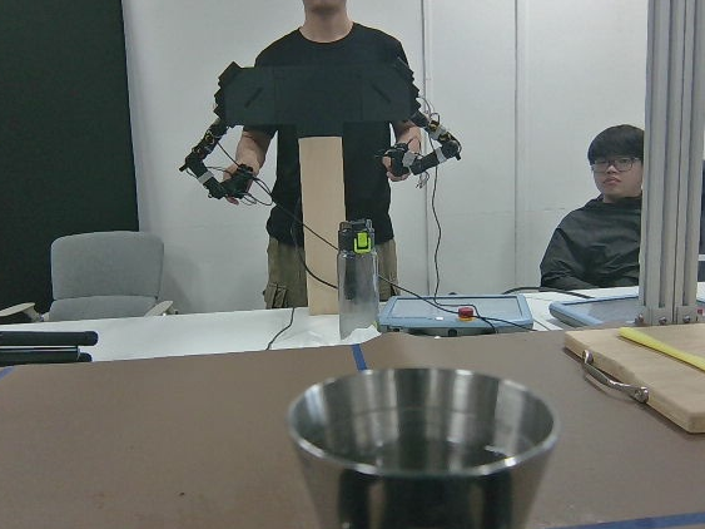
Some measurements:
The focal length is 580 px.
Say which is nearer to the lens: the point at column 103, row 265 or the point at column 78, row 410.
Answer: point at column 78, row 410
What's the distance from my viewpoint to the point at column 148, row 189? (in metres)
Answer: 2.5
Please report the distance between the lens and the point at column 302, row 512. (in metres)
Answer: 0.4
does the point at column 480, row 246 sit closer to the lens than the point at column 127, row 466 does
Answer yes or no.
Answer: no
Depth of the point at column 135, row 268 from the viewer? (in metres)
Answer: 2.3
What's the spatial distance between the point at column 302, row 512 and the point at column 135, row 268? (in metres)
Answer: 2.1
